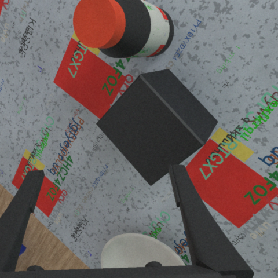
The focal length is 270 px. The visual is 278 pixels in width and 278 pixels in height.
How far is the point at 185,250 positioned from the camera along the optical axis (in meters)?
0.301

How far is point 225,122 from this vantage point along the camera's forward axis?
0.247 meters

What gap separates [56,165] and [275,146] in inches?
9.67

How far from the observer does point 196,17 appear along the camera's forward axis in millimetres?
232

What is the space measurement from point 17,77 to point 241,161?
0.897 feet

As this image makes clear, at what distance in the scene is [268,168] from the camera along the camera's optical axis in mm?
244

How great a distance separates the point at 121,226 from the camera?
12.87 inches

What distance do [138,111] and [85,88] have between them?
118 mm

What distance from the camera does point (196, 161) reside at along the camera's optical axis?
0.877 feet

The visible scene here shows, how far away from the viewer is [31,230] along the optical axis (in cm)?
183.6

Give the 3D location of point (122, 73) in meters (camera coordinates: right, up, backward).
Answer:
(-0.017, 0.067, -0.271)

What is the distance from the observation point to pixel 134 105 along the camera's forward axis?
19.6 centimetres

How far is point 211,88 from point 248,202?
11.2 cm

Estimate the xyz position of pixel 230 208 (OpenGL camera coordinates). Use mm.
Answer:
(88, -67, -268)

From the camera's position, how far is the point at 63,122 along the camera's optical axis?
316 millimetres

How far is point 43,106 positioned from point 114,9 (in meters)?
0.201

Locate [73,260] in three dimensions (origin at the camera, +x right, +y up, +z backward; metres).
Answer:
(-0.431, -0.800, -1.747)
